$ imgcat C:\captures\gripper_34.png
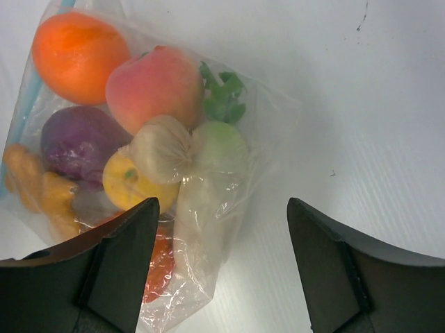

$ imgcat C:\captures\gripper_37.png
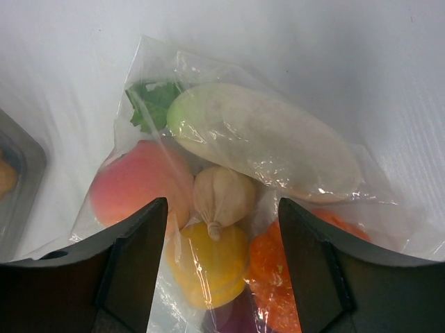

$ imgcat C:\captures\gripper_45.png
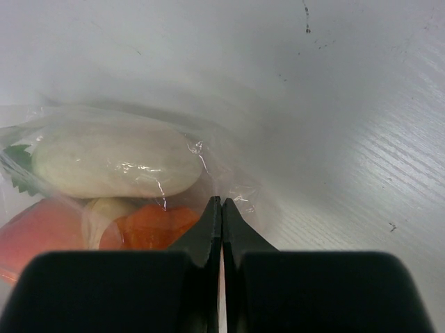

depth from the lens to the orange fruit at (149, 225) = 15.1 cm
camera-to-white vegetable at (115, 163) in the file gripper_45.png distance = 16.9 cm
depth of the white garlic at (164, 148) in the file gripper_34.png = 17.9 cm
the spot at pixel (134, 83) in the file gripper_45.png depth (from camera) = 20.1 cm
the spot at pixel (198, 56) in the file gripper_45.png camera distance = 17.7 cm
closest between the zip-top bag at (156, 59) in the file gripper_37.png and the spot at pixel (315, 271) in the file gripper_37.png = the spot at pixel (315, 271) in the file gripper_37.png
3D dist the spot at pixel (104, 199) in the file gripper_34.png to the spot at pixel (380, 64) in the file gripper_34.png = 25.1 cm
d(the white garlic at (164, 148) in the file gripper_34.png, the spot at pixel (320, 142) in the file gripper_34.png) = 13.2 cm
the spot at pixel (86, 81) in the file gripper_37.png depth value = 26.0 cm
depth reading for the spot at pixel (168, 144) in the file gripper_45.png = 17.5 cm
